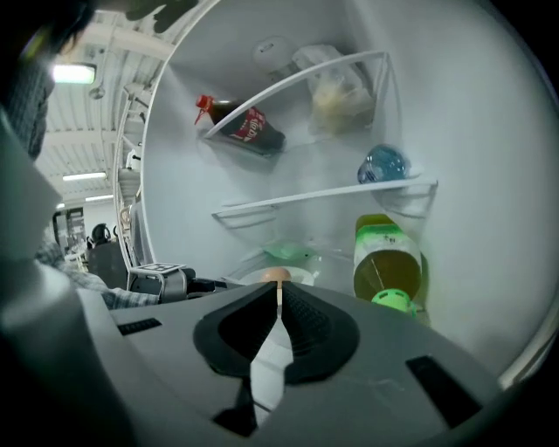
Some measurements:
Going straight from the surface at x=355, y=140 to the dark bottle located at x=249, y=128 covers 316 mm.
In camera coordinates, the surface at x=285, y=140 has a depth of 441 mm.
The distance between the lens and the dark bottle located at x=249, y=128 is 304 mm.
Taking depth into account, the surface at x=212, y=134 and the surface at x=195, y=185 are 135 mm apart.
